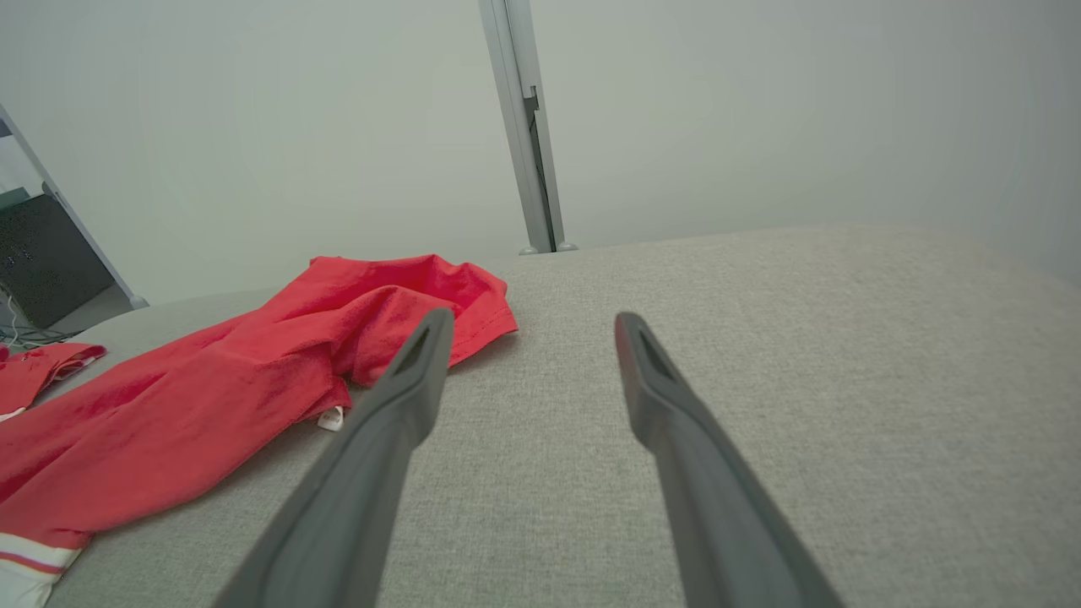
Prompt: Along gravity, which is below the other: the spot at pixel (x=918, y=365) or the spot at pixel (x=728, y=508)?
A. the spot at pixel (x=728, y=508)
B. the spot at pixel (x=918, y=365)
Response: B

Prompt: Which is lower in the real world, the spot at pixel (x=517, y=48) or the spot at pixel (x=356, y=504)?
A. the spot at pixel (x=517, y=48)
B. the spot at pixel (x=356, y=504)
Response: B

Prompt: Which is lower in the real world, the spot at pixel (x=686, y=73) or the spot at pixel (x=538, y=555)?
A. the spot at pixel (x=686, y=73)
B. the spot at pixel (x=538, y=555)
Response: B

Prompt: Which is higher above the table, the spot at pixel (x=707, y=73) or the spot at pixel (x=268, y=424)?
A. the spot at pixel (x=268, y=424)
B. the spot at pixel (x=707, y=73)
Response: B

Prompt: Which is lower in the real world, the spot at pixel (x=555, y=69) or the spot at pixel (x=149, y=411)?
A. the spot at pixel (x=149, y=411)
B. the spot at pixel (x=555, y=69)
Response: A

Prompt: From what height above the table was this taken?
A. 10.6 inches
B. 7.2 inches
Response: B

